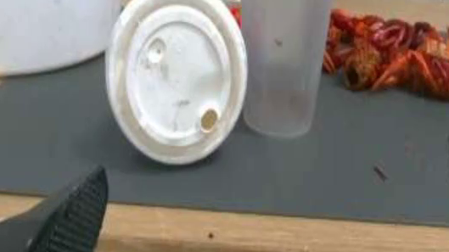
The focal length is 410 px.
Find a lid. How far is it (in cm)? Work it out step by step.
Pixel: (175, 58)
Edge pixels: (106, 72), (246, 72)
Size in pixels = 246 − 106 = 140 px
Actual size ≈ 8.8 cm
Distance = focal length × actual size ÷ size in pixels = 410 × 8.8 ÷ 140 = 25.8 cm
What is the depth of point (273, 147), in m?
0.316
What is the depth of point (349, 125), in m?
0.347
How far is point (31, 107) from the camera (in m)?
0.347
